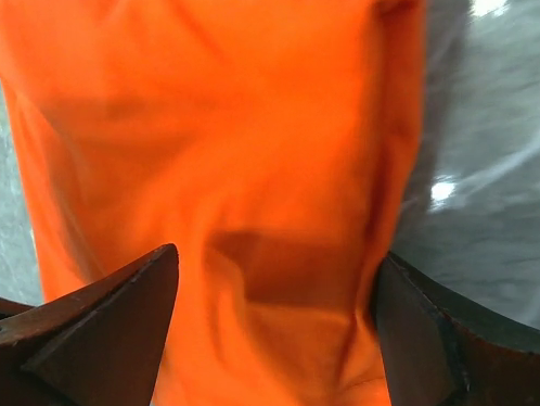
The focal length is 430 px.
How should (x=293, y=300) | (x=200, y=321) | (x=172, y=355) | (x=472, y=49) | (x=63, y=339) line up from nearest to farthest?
(x=63, y=339) → (x=472, y=49) → (x=293, y=300) → (x=200, y=321) → (x=172, y=355)

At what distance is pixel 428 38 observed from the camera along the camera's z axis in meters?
0.114

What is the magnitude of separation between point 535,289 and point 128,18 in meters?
0.157

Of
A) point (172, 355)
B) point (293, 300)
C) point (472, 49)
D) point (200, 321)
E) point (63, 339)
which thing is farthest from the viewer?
point (172, 355)

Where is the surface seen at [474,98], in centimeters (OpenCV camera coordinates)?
(5.5, -2.8, 11.2)

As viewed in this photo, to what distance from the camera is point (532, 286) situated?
0.389 ft

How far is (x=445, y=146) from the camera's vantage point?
4.77 inches

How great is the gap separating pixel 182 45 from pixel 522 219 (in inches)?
4.62

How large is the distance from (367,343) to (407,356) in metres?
0.040

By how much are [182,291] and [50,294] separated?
15.7 cm

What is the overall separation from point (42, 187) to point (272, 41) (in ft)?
0.565

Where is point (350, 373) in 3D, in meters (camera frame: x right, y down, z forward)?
(0.028, 0.059, 0.146)

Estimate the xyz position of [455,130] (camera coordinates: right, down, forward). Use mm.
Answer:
(53, -20, 118)

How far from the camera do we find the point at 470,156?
0.118 meters

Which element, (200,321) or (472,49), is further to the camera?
(200,321)

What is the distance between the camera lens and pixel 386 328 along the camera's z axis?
122 millimetres

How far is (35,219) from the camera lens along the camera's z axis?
0.879ft

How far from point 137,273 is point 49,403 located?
0.046m

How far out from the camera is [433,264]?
0.136 metres

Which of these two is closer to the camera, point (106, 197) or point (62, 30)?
point (62, 30)

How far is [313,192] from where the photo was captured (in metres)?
0.132

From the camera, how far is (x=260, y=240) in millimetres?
148

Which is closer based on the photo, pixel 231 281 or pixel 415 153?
pixel 415 153
